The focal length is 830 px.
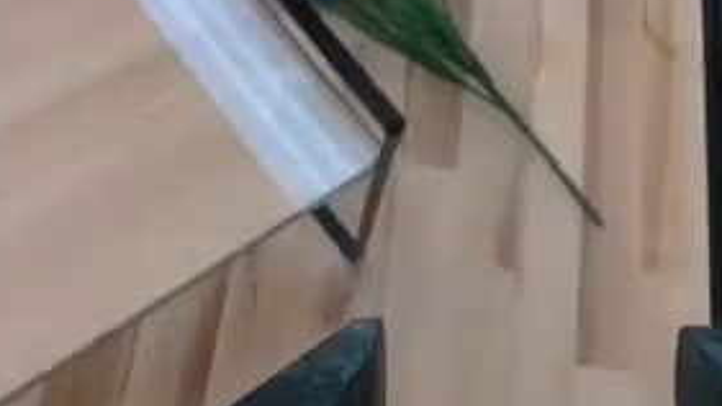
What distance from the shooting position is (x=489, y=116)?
57.4 cm

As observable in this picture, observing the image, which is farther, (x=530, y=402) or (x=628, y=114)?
(x=628, y=114)

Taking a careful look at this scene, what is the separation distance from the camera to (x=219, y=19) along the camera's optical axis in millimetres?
410

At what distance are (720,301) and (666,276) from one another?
41 millimetres

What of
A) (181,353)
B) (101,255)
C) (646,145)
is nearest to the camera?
(101,255)

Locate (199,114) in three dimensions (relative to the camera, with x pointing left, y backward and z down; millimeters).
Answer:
(72, -391, -40)

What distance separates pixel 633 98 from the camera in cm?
59.2

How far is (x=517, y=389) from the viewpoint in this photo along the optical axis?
1.659 feet

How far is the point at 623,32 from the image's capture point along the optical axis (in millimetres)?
612

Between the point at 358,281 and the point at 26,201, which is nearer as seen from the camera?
the point at 26,201

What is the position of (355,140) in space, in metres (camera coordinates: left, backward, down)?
(0.001, -0.394, -0.029)

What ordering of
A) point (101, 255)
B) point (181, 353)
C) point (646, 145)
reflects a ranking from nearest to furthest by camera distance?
1. point (101, 255)
2. point (181, 353)
3. point (646, 145)

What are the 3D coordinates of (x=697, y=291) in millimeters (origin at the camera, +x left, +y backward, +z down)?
(-229, -540, 60)

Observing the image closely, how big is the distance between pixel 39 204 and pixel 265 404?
1.032 ft

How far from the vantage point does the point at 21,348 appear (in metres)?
0.35

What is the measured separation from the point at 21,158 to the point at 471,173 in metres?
0.28

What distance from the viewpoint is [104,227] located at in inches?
14.46

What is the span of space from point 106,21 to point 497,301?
279 mm

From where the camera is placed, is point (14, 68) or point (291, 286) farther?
point (291, 286)

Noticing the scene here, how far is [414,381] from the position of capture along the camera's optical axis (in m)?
0.50

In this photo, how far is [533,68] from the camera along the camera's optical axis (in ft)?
1.94

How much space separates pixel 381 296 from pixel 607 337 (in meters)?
0.15

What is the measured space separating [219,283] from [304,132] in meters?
0.16
